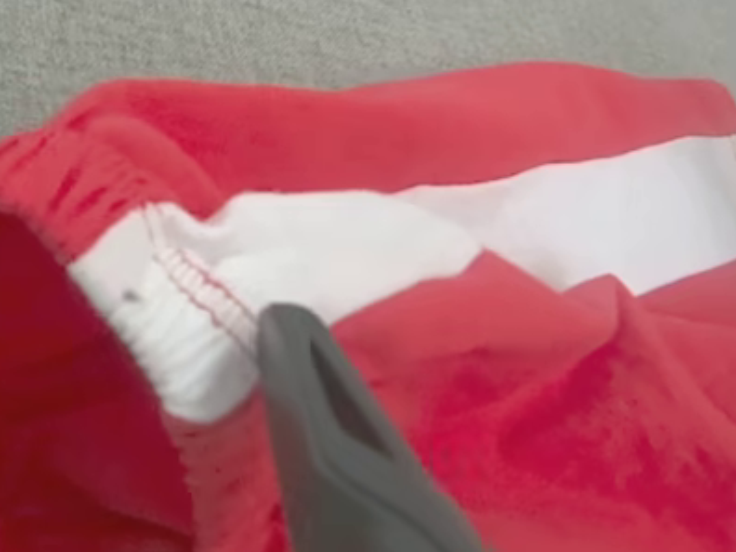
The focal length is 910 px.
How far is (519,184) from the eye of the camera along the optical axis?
0.235 meters

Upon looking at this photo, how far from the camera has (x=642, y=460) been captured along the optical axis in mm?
206

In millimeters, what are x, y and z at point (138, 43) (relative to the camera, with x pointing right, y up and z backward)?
(-46, 48, -182)

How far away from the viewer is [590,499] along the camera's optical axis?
0.201 metres

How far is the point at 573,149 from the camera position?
0.261m

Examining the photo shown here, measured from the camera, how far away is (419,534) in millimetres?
77

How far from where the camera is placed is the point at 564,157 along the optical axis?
0.255 m

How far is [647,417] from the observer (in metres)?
0.209

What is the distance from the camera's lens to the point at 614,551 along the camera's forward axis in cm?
18.6

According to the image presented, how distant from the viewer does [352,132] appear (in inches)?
7.24
